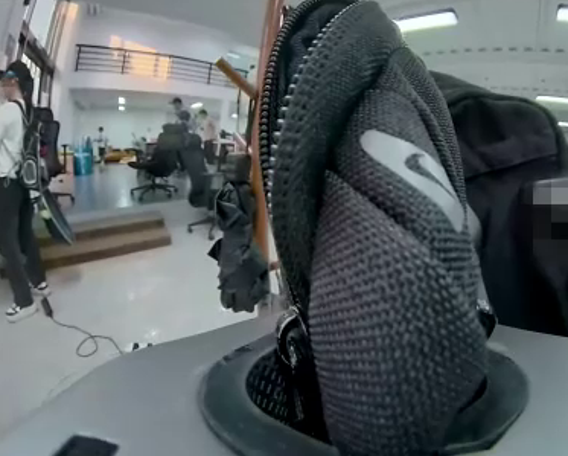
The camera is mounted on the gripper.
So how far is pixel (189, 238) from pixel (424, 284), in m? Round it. 2.8 m.
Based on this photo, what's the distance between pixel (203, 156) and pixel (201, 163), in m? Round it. 0.1 m.
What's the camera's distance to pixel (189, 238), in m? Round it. 2.6 m.
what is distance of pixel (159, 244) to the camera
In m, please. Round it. 2.4 m.
